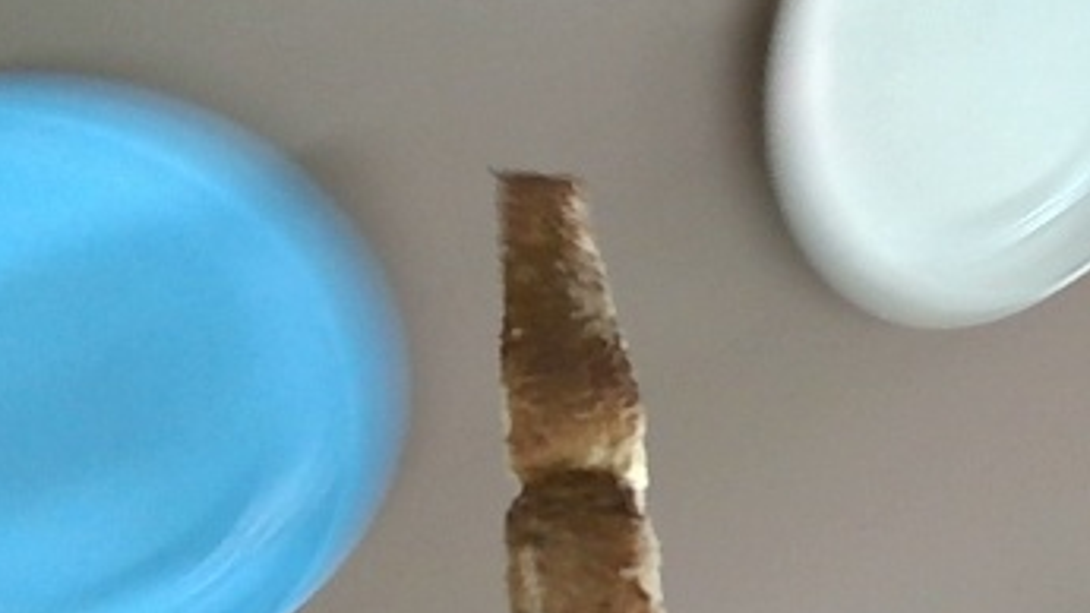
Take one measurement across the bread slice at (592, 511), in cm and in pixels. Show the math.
Physical size ≈ 1.6 cm
Edge pixels: (506, 522), (644, 506)
Size in pixels = √((644 − 506)² + (522 − 506)²) = 139 px
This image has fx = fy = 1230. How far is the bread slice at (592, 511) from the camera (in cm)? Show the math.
Depth = focal length × physical size / size in pixels = 1230 × 1.6 / 139 = 14.2 cm
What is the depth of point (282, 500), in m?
0.398
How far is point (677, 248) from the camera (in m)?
0.442
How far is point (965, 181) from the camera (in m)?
0.473
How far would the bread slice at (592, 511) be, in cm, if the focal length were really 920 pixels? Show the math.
Depth = focal length × physical size / size in pixels = 920 × 1.6 / 139 = 10.6 cm
